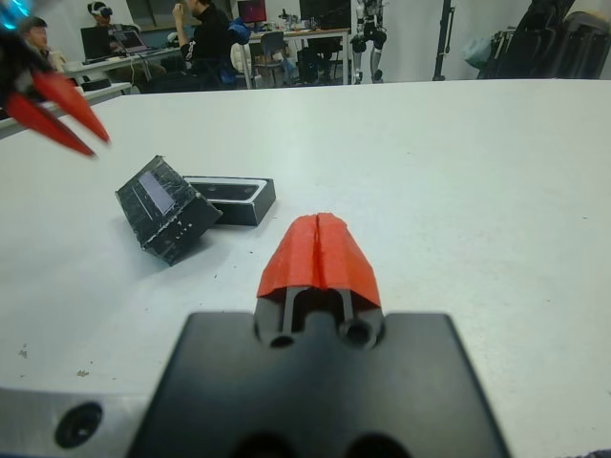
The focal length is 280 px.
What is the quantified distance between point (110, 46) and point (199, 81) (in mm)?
947

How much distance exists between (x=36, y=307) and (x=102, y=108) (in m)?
0.702

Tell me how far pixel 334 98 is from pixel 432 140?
10.78 inches

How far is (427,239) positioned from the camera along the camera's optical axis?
210 millimetres

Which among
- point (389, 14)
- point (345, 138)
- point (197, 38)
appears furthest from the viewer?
point (389, 14)

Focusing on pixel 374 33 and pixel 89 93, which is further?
pixel 374 33

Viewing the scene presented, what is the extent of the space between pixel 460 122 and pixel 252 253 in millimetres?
354

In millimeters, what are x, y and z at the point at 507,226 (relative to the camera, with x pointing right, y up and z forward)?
(145, 15, 213)

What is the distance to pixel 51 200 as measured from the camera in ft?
1.031

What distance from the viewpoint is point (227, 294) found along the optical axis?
184mm

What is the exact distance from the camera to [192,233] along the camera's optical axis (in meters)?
0.210

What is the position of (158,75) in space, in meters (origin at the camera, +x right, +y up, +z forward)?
(-1.397, 1.529, 2.520)

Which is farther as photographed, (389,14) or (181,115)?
(389,14)

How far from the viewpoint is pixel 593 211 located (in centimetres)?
21.9

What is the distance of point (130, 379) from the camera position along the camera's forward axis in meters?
0.144

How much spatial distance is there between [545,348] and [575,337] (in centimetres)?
1.9

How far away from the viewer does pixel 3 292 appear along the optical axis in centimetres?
20.3

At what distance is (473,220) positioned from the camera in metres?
0.222

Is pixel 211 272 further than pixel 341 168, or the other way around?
pixel 341 168

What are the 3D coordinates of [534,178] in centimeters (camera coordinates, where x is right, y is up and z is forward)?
(20.5, 6.4, 26.4)

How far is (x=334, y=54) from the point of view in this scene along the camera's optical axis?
3272mm

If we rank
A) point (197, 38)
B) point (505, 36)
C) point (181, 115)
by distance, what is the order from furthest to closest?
point (197, 38), point (505, 36), point (181, 115)

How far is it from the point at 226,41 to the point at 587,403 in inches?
123.92
